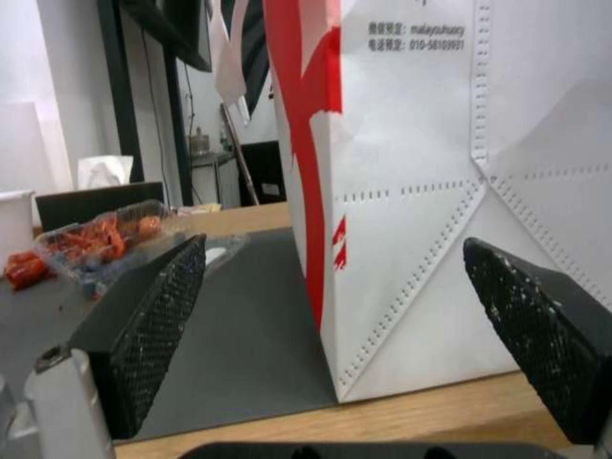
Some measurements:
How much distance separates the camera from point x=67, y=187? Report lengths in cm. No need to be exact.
76 cm, roughly.
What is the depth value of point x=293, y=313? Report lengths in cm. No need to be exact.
That's 29 cm.
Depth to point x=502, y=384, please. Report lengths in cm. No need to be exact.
Estimated at 18 cm.
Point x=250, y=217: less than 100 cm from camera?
Yes
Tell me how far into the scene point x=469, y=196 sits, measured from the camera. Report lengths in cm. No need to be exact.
Close to 17 cm.
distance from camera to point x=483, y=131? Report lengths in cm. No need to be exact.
I'd estimate 16 cm.
